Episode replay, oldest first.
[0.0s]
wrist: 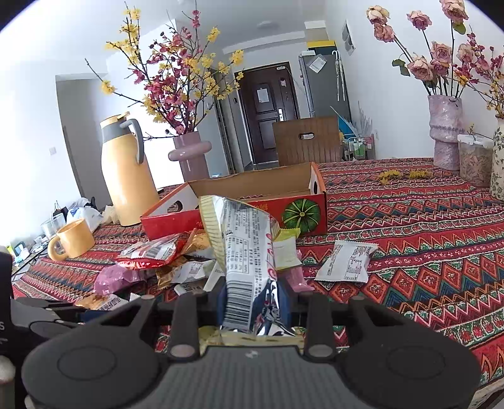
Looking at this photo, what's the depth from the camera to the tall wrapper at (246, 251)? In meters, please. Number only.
0.13
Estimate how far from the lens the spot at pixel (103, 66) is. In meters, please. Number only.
2.47
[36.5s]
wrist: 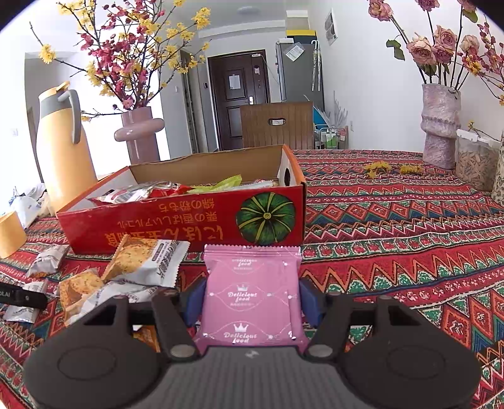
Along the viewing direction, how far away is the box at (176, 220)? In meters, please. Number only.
0.23
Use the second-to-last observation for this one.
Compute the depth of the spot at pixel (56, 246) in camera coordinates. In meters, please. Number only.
0.45
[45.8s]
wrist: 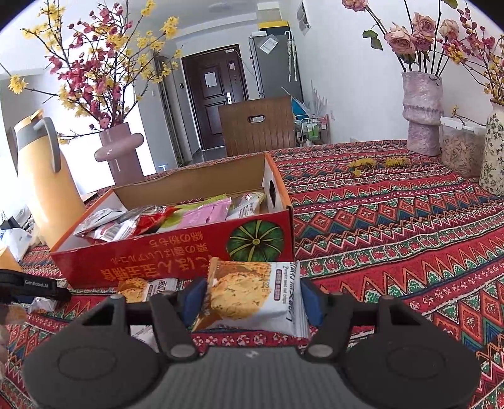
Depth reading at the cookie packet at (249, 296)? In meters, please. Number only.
0.12
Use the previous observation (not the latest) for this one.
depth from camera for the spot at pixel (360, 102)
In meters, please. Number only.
1.40
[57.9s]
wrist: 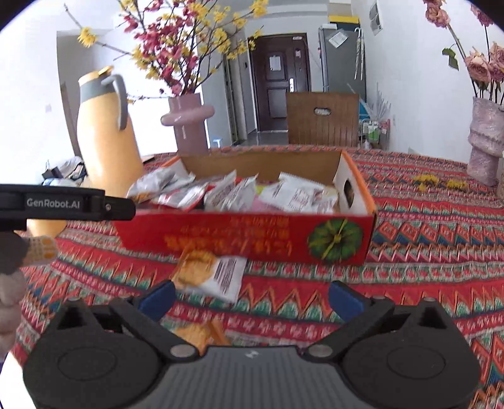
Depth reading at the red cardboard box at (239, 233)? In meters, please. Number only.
0.24
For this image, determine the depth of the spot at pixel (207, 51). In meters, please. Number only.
0.46
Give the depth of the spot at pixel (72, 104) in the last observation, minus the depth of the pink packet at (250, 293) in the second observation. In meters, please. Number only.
2.64
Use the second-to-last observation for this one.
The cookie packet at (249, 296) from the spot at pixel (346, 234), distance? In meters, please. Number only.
0.20
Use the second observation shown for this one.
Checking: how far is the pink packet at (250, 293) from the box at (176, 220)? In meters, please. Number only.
0.14
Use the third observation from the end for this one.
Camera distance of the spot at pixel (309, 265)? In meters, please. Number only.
0.22
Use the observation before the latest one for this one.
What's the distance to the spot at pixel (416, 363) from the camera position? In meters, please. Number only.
0.04
